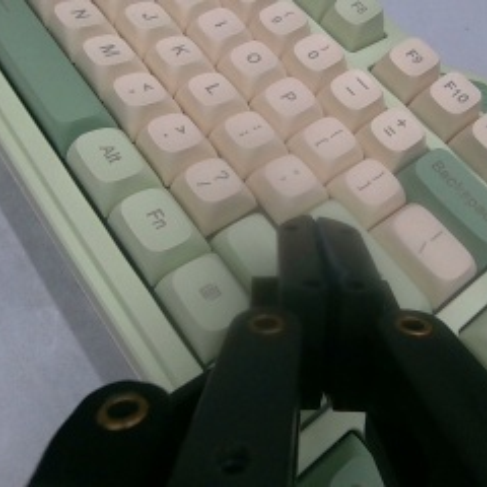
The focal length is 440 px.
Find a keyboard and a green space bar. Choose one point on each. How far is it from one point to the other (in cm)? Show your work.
Keyboard: at (195, 118), depth ≈ 13.2 cm
Green space bar: at (57, 96), depth ≈ 12.3 cm
Difference in the image plane ≈ 3.7 cm
Depth difference = 13.2 - 12.3 = 0.9 cm
Straight-line distance = sqrt(difference in the image plane^2 + depth difference^2) = sqrt(3.7^2 + 0.9^2) = 3.8 cm
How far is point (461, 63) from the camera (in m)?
0.219
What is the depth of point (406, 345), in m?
0.067
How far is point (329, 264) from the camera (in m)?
0.083
